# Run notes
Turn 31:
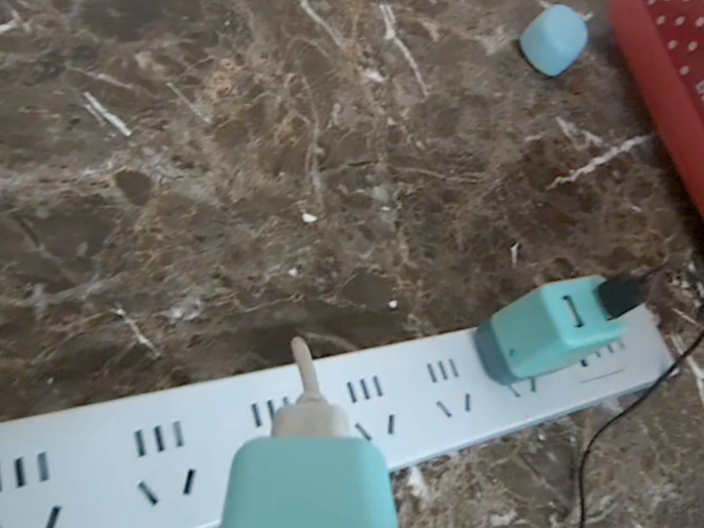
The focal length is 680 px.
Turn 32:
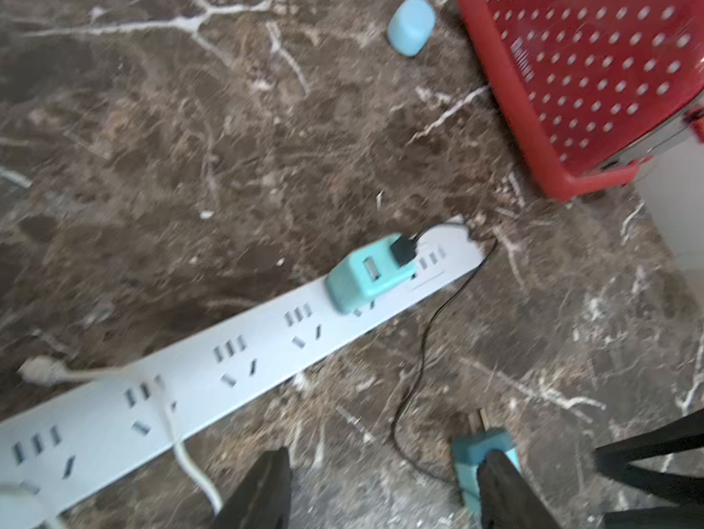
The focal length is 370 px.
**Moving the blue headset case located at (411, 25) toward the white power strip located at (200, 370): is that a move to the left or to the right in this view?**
left

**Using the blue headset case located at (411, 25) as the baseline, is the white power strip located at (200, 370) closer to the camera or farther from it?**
closer

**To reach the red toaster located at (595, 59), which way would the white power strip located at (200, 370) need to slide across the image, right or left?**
right

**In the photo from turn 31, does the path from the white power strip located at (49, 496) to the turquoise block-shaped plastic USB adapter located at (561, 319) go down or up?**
up

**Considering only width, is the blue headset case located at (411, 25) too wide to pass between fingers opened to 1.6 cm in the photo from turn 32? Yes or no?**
Yes.

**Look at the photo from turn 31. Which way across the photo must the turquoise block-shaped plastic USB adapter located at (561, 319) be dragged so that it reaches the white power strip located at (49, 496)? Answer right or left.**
left

